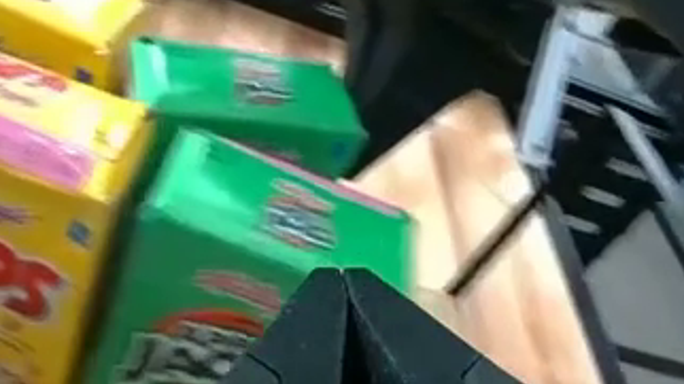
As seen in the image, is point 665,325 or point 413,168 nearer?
point 413,168

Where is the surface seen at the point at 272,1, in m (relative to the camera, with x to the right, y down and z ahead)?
(-0.065, -0.177, 0.630)

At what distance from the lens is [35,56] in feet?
0.69

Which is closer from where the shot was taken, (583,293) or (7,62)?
(7,62)

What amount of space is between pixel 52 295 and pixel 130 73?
0.230 ft

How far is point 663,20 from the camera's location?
0.18 m

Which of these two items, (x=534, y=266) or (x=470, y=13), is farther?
(x=534, y=266)

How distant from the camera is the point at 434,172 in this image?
1.814 feet

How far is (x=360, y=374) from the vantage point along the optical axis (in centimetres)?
8.7

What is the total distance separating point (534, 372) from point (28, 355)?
12.74 inches

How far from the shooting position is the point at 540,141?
2.072 feet

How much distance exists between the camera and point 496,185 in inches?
22.76

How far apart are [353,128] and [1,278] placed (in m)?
0.12

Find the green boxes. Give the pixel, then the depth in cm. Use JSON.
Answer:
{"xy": [241, 272], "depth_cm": 17.6}

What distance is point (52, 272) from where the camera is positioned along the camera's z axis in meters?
0.18

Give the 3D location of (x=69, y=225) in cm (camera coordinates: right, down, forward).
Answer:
(-7.0, 0.9, 17.0)

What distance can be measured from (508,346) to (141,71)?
0.32 m

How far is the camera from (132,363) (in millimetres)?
200
